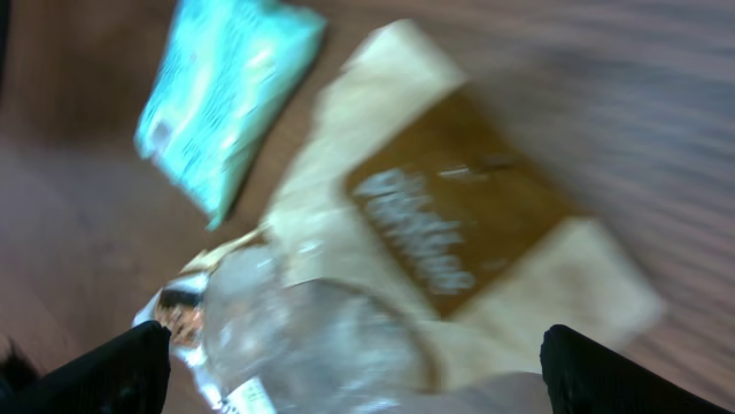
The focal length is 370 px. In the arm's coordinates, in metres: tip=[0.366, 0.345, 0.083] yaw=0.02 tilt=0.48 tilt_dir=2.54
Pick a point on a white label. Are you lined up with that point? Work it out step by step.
White label: at (256, 398)
Where the gripper would land: (416, 279)
Gap right in the image ≈ -0.083 m
Gap up in the image ≈ -0.077 m
Image right, in the arm's axes = (cos(yaw), sin(yaw)) = (cos(0.02), sin(0.02)) = (1.000, 0.020)
Image up, in the arm's axes = (-sin(yaw), cos(yaw)) = (-0.020, 1.000)
Move = gap right × image right + gap up × image up = -0.083 × (1.000, 0.020) + (-0.077) × (-0.020, 1.000) = (-0.081, -0.079) m
Goal = tip + move = (0.366, 0.345) + (-0.081, -0.079) = (0.285, 0.266) m
Length of the move = √((-0.081)² + (-0.079)²) = 0.113 m
Lined up (within 0.02 m)? 0.113 ≥ 0.02, so no
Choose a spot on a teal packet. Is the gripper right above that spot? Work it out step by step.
Teal packet: at (244, 41)
Where the gripper would land: (416, 279)
Gap right in the image ≈ -0.085 m
Gap up in the image ≈ 0.096 m
Image right, in the arm's axes = (cos(yaw), sin(yaw)) = (cos(0.02), sin(0.02)) = (1.000, 0.020)
Image up, in the arm's axes = (-sin(yaw), cos(yaw)) = (-0.020, 1.000)
Move = gap right × image right + gap up × image up = -0.085 × (1.000, 0.020) + 0.096 × (-0.020, 1.000) = (-0.087, 0.094) m
Goal = tip + move = (0.366, 0.345) + (-0.087, 0.094) = (0.279, 0.439) m
Length of the move = √((-0.087)² + 0.094²) = 0.128 m
Lined up (within 0.02 m)? 0.128 ≥ 0.02, so no
